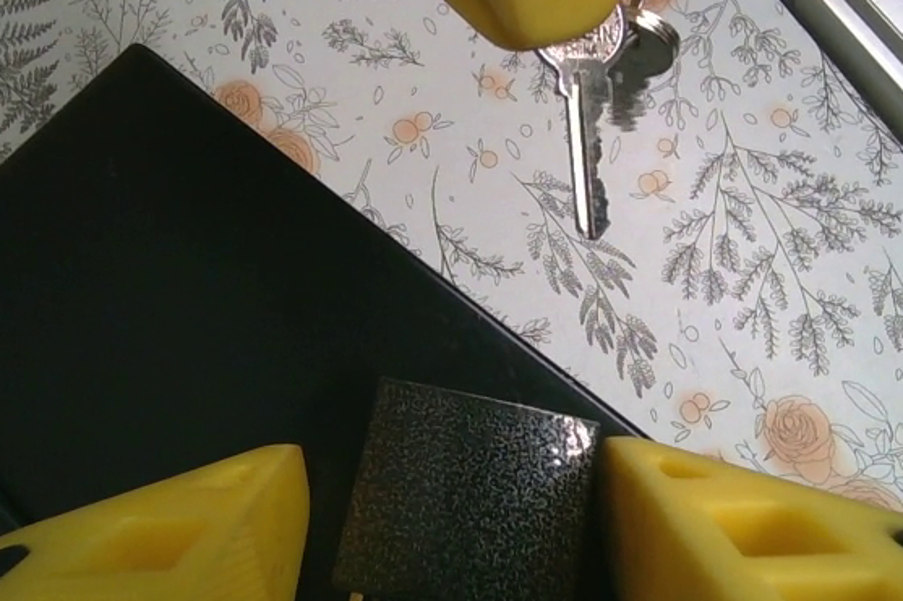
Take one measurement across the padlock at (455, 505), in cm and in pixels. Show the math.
Physical span ≈ 3.1 cm
Endpoints: (355, 484), (581, 532)
Span in pixels = √((581 - 355)² + (532 - 484)²) = 231 px
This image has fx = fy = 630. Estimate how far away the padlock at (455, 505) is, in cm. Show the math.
Distance = focal length × physical span / span in pixels = 630 × 3.1 / 231 = 8.5 cm
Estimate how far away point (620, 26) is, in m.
0.09
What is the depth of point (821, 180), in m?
0.28
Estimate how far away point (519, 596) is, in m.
0.08
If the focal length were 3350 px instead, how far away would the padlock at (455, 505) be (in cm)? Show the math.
Distance = focal length × physical span / span in pixels = 3350 × 3.1 / 231 = 45.0 cm
